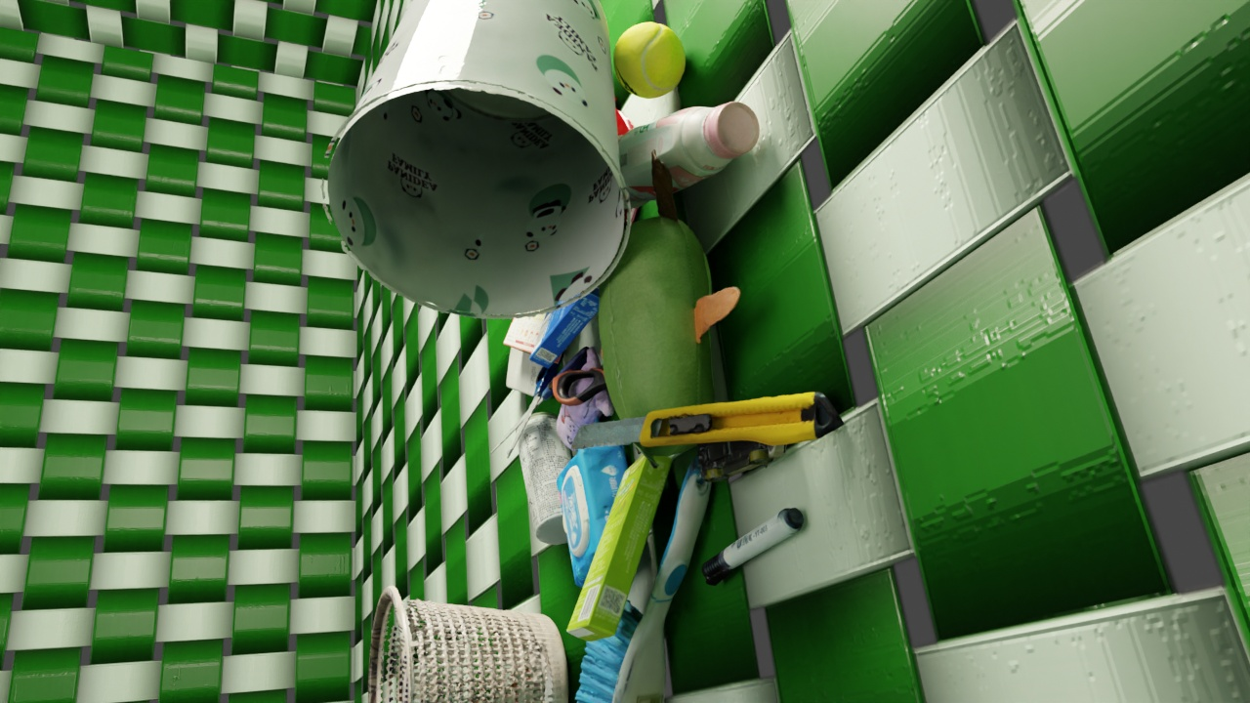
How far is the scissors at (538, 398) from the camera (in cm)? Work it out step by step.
Edge pixels: (589, 347), (503, 457)
True size parallel to the image plane ≈ 15.8 cm
Size in pixels = √((589 - 503)² + (457 - 347)²) = 140 px
Focal length ≈ 900 px
Distance from the camera = focal length · true size / size in pixels = 900 · 15.8 / 140 = 101.6 cm
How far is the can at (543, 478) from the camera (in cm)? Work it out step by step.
Edge pixels: (538, 412), (559, 544)
True size parallel to the image plane ≈ 15.0 cm
Size in pixels = √((559 - 538)² + (544 - 412)²) = 134 px
Distance from the camera = focal length · true size / size in pixels = 900 · 15.0 / 134 = 100.7 cm
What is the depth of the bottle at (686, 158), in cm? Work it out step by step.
Edge pixels: (621, 171), (758, 122)
True size parallel to the image plane ≈ 12.3 cm
Size in pixels = √((758 - 621)² + (171 - 122)²) = 145 px
Distance from the camera = focal length · true size / size in pixels = 900 · 12.3 / 145 = 76.3 cm
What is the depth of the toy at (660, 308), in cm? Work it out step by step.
Edge pixels: (652, 154), (642, 428)
True size parallel to the image plane ≈ 22.5 cm
Size in pixels = √((652 - 642)² + (428 - 154)²) = 274 px
Distance from the camera = focal length · true size / size in pixels = 900 · 22.5 / 274 = 73.9 cm
